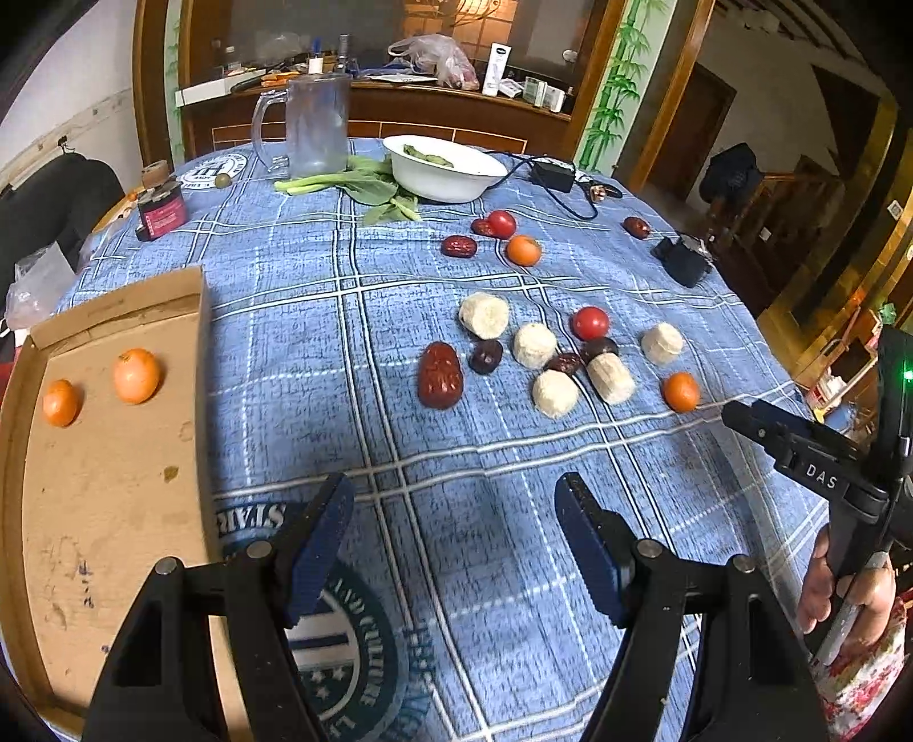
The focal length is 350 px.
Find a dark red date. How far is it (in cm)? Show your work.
Position in the image: (439, 364)
Edge pixels: (417, 375), (463, 375)
Apparent size = 463 - 417 = 46 px
True size ~ 2.6 cm
Distance from the camera = focal length * true size / apparent size = 350 * 2.6 / 46 = 19.8 cm
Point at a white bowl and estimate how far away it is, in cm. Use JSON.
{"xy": [457, 189], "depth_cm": 34.5}
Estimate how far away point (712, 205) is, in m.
2.239
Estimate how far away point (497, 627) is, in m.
0.140
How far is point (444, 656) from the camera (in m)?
0.129
